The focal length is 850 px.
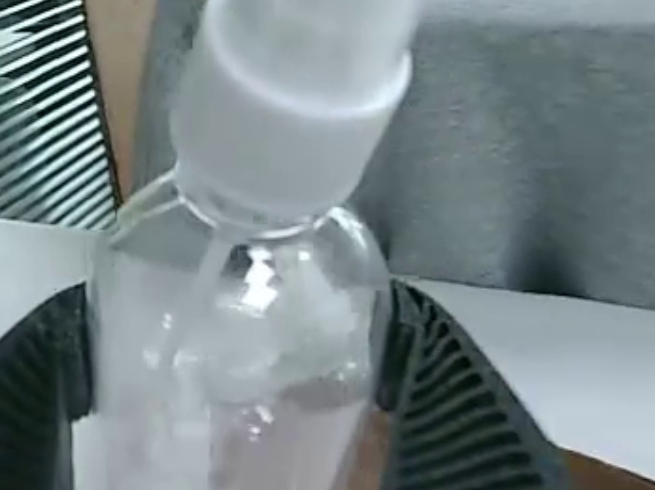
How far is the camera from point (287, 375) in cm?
12.0

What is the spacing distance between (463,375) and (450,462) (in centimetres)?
1.6

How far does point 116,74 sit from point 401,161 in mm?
722

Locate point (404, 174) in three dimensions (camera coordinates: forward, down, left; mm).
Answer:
(496, -41, -45)

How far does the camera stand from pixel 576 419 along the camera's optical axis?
1.420 ft

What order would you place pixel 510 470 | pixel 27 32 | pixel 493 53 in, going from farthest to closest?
pixel 27 32
pixel 493 53
pixel 510 470

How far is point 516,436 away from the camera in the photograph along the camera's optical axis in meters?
0.098

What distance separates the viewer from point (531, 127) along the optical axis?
0.455 meters

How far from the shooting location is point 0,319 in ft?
1.718

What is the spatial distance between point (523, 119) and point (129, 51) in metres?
0.789

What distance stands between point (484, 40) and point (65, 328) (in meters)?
0.359

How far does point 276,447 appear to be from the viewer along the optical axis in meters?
0.127

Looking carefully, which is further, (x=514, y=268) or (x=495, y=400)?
(x=514, y=268)

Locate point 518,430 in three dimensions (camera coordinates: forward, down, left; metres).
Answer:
(0.099, 0.020, -0.021)

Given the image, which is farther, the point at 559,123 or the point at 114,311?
the point at 559,123

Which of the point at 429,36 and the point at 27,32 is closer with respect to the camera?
the point at 429,36

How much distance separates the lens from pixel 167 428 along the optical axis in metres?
0.123

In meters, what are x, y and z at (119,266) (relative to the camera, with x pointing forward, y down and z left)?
(0.121, 0.003, 0.030)

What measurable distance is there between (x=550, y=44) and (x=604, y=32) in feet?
0.084

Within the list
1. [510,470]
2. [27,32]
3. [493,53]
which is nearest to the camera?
[510,470]

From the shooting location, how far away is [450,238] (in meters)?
0.510

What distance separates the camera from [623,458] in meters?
0.409

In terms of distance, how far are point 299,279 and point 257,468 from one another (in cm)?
3.1
